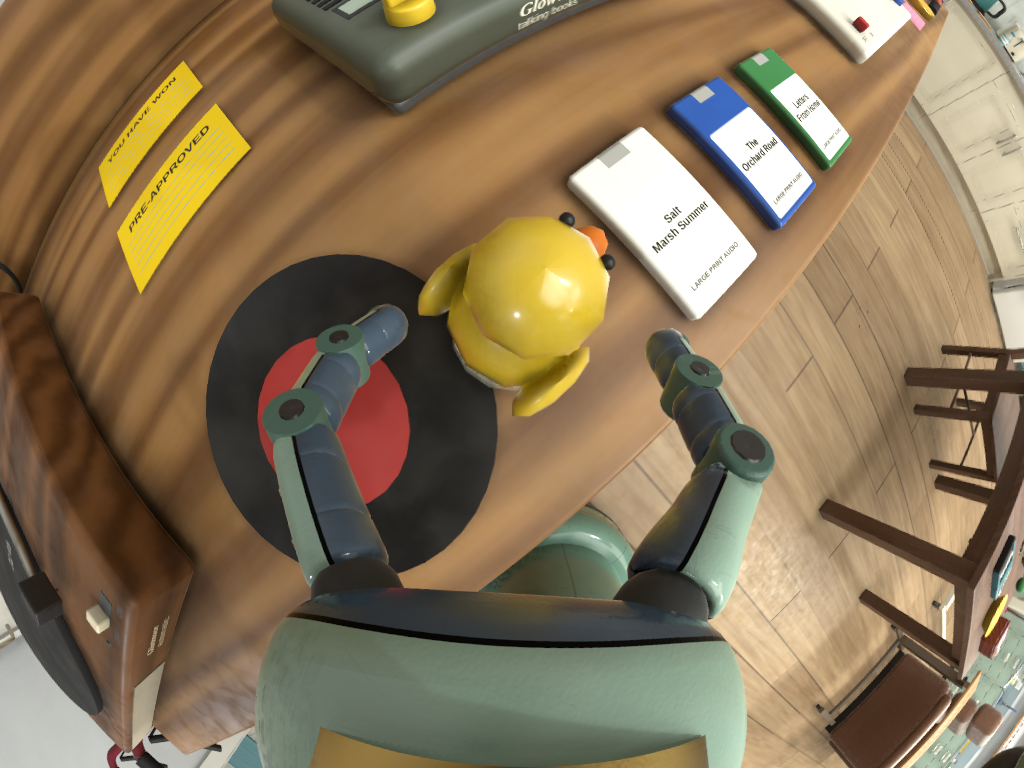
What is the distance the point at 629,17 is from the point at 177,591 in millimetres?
490

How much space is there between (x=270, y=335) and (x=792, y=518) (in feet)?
5.053

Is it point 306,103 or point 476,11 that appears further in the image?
point 306,103

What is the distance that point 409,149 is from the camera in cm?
17.6

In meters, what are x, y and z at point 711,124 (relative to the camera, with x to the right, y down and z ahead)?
(0.115, -0.149, 0.166)

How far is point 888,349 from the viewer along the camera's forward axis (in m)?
1.057

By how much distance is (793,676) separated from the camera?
1.124m

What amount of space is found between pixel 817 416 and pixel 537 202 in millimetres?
1399

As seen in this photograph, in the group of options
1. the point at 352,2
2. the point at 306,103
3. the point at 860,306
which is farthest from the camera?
the point at 860,306

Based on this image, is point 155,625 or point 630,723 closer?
point 630,723

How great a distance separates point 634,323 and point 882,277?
177.5 centimetres

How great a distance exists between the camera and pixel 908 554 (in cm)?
61.7

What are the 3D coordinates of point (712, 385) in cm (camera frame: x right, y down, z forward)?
(4.1, 0.0, 7.2)

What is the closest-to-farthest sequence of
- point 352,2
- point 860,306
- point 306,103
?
point 352,2 < point 306,103 < point 860,306

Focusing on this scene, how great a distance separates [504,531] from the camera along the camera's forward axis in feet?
0.609

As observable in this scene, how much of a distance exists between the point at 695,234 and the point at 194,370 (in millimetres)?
293

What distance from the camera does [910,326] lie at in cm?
105.4

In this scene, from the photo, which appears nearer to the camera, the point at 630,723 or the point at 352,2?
the point at 630,723

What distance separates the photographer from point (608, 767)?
0.052ft

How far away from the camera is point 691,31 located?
0.173 metres

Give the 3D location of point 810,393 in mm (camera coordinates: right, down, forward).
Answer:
(1032, 33, 1057)

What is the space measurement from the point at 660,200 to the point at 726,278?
0.169 feet

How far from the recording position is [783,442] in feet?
3.488
